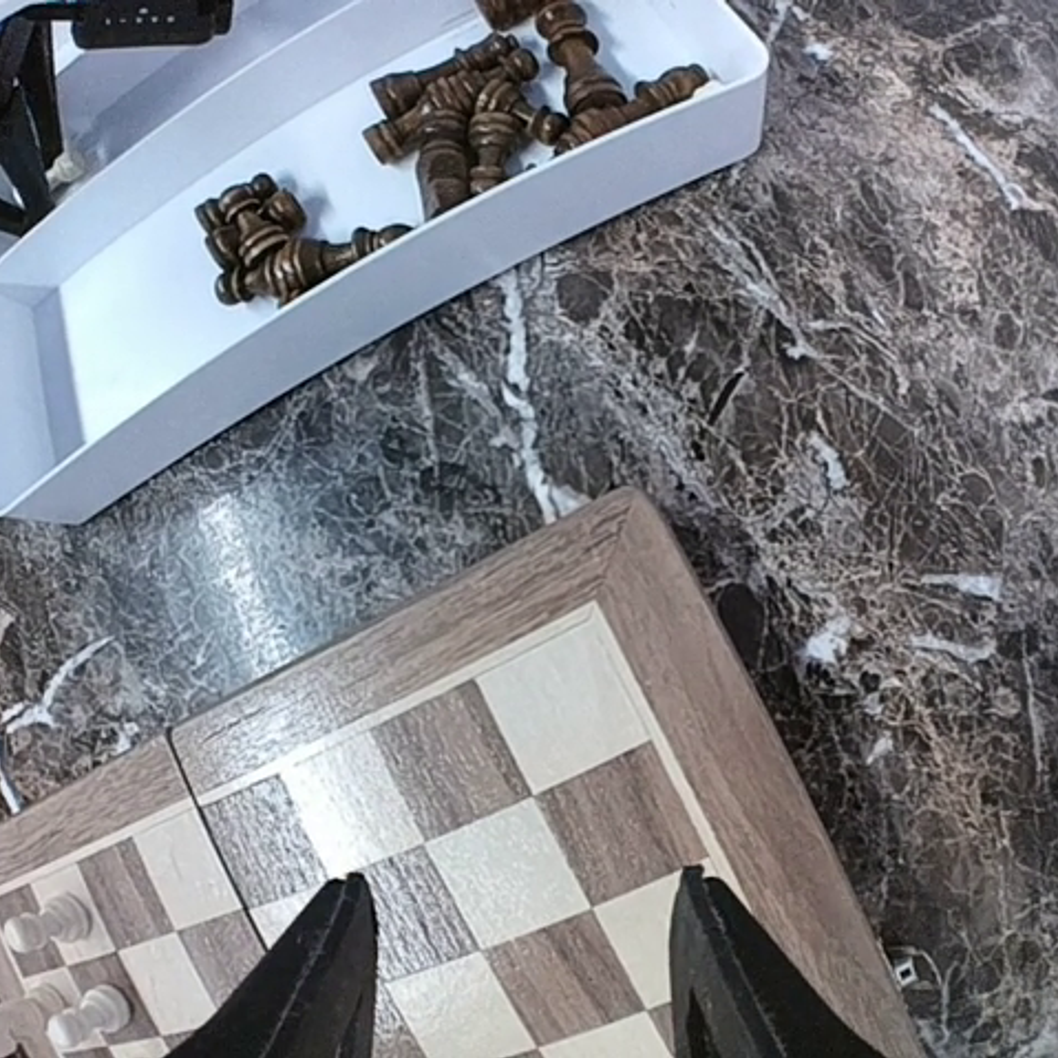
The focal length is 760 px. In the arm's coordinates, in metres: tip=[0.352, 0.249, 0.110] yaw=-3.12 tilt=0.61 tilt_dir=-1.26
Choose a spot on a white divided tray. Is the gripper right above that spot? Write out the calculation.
White divided tray: pixel (111, 363)
Spot straight below the gripper: (587, 803)
Gap right in the picture ≈ -0.167 m
Gap up in the picture ≈ 0.133 m
Picture right, in the arm's axes = (cos(yaw), sin(yaw)) = (cos(-3.12), sin(-3.12)) = (-1.000, -0.022)
Picture up, in the arm's axes = (-sin(yaw), cos(yaw)) = (0.022, -1.000)
Move = gap right × picture right + gap up × picture up = -0.167 × (-1.000, -0.022) + 0.133 × (0.022, -1.000) = (0.170, -0.129) m
New position = tip + move = (0.352, 0.249) + (0.170, -0.129) = (0.522, 0.120) m
Distance to move = √(0.170² + (-0.129)²) = 0.213 m
Lined up (within 0.02 m)? 0.213 ≥ 0.02, so no
